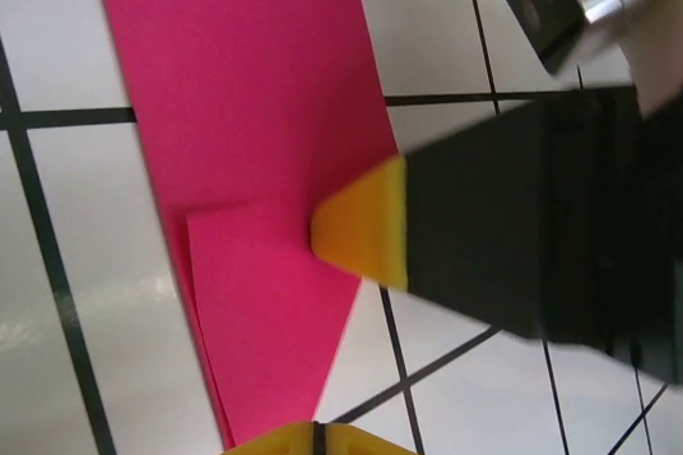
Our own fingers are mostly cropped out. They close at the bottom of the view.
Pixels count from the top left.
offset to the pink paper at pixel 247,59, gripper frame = left 2.1 cm, then up 6.1 cm, then forward 9.1 cm
